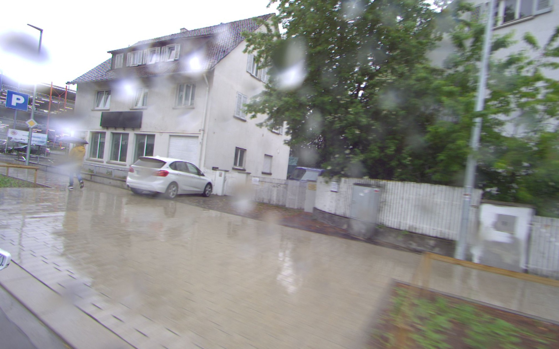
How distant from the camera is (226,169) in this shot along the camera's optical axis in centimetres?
1721

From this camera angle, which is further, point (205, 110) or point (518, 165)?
point (205, 110)

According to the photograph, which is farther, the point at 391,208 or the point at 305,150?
the point at 305,150

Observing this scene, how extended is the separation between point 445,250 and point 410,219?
102cm

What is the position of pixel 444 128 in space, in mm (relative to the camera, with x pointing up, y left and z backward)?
(1156, -3672, -6437)

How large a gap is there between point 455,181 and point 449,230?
1.30 meters

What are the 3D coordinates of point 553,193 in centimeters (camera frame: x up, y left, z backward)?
(-25, -622, -654)

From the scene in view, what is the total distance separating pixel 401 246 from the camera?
723 centimetres

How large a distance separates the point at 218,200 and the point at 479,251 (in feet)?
32.6

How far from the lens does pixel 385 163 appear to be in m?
9.28

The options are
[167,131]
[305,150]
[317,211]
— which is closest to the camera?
[317,211]

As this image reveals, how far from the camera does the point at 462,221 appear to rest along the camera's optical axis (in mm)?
6400

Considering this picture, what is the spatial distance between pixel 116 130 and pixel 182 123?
643 centimetres

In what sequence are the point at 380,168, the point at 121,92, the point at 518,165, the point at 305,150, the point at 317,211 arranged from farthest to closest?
the point at 305,150 → the point at 121,92 → the point at 317,211 → the point at 380,168 → the point at 518,165

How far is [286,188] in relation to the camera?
1306 cm

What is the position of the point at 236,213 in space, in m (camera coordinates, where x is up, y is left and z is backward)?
(-1.04, 1.53, -9.91)

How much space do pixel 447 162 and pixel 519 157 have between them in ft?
4.31

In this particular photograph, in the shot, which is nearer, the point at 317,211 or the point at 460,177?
the point at 460,177

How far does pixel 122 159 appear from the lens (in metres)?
21.4

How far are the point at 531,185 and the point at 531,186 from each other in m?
0.03

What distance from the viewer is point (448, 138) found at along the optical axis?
287 inches

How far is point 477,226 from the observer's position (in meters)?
6.34

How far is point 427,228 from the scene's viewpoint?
6909mm
